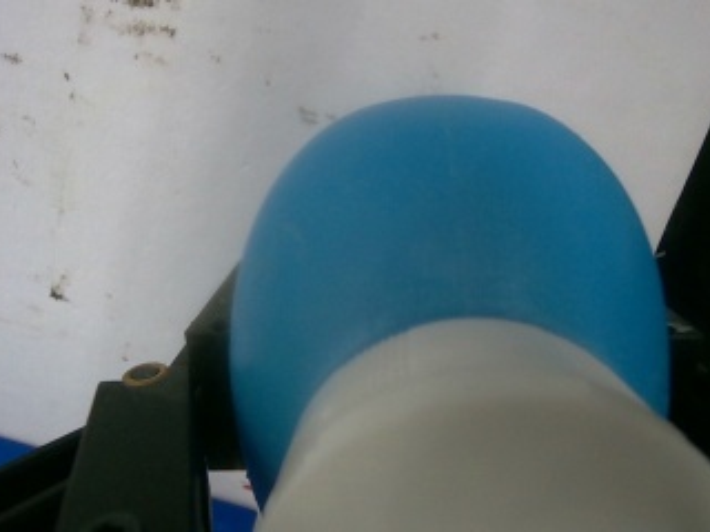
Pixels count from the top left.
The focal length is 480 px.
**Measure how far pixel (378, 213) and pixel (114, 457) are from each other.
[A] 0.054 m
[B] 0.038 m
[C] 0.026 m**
A

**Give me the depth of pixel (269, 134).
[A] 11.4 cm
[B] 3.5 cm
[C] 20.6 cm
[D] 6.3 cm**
C

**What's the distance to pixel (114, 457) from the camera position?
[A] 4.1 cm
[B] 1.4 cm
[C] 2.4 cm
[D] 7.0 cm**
D

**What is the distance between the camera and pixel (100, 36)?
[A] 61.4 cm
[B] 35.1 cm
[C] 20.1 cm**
C

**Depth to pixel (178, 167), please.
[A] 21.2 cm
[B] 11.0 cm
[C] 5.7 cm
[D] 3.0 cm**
A

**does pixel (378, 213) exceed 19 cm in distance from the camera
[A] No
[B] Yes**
A

